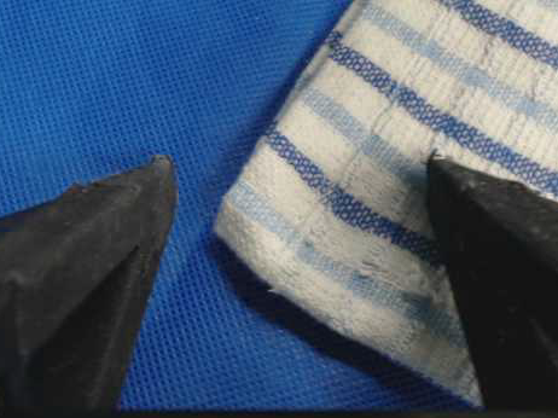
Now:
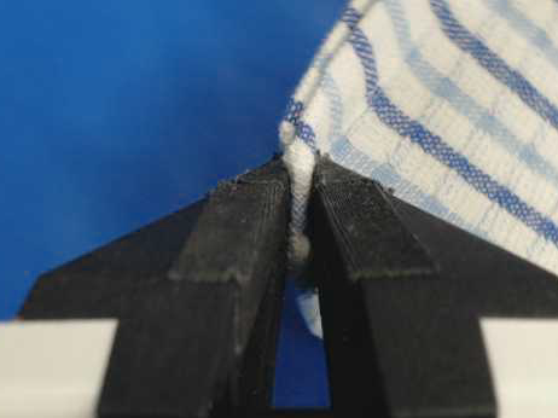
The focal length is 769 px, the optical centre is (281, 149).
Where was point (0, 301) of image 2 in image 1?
out of view
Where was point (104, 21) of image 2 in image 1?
out of view
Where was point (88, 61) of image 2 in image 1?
out of view
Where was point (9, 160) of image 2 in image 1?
out of view
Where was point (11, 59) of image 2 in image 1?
out of view
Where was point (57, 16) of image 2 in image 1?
out of view
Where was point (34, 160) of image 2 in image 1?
out of view
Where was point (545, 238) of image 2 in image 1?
[471, 23]
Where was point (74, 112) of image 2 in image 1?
out of view
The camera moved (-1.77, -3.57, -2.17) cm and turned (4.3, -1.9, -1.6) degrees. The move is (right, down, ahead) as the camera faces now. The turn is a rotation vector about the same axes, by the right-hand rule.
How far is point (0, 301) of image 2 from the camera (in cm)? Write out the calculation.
Same point in image 1: out of view, so can't triangulate
Depth by eye ≈ 19.4 cm
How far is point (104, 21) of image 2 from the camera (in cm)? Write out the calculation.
Same point in image 1: out of view, so can't triangulate
Depth by eye ≈ 22.9 cm
